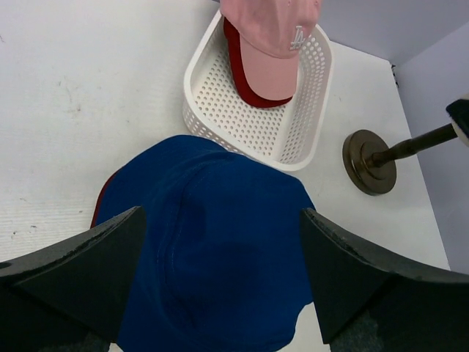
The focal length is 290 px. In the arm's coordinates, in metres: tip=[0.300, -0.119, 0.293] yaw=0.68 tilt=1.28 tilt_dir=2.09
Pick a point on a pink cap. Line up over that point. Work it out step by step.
Pink cap: at (274, 27)
Going straight down, the gripper lands at: (189, 229)
Gap right in the picture ≈ 0.146 m
Gap up in the picture ≈ 0.346 m
Picture right, in the arm's axes = (cos(yaw), sin(yaw)) = (cos(0.68), sin(0.68)) = (0.778, 0.629)
Picture up, in the arm's axes = (-sin(yaw), cos(yaw)) = (-0.629, 0.778)
Move = gap right × picture right + gap up × picture up = 0.146 × (0.778, 0.629) + 0.346 × (-0.629, 0.778) = (-0.104, 0.361) m
Goal = tip + move = (0.300, -0.119) + (-0.104, 0.361) = (0.196, 0.242) m
Distance to move = √((-0.104)² + 0.361²) = 0.376 m
Lined up to begin with (within 0.02 m)? 0.376 ≥ 0.02, so no
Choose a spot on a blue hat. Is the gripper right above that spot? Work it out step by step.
Blue hat: at (220, 285)
Going straight down, the gripper lands at: (189, 229)
Gap right in the picture ≈ 0.022 m
Gap up in the picture ≈ -0.035 m
Picture right, in the arm's axes = (cos(yaw), sin(yaw)) = (cos(0.68), sin(0.68)) = (0.778, 0.629)
Picture up, in the arm's axes = (-sin(yaw), cos(yaw)) = (-0.629, 0.778)
Move = gap right × picture right + gap up × picture up = 0.022 × (0.778, 0.629) + (-0.035) × (-0.629, 0.778) = (0.039, -0.013) m
Goal = tip + move = (0.300, -0.119) + (0.039, -0.013) = (0.339, -0.132) m
Distance to move = √(0.039² + (-0.013)²) = 0.041 m
Lined up (within 0.02 m)? 0.041 ≥ 0.02, so no
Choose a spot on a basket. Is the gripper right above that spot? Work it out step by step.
Basket: at (279, 136)
Going straight down, the gripper lands at: (189, 229)
Gap right in the picture ≈ 0.239 m
Gap up in the picture ≈ 0.239 m
Picture right, in the arm's axes = (cos(yaw), sin(yaw)) = (cos(0.68), sin(0.68)) = (0.778, 0.629)
Picture up, in the arm's axes = (-sin(yaw), cos(yaw)) = (-0.629, 0.778)
Move = gap right × picture right + gap up × picture up = 0.239 × (0.778, 0.629) + 0.239 × (-0.629, 0.778) = (0.036, 0.336) m
Goal = tip + move = (0.300, -0.119) + (0.036, 0.336) = (0.336, 0.217) m
Distance to move = √(0.036² + 0.336²) = 0.338 m
Lined up (within 0.02 m)? 0.338 ≥ 0.02, so no
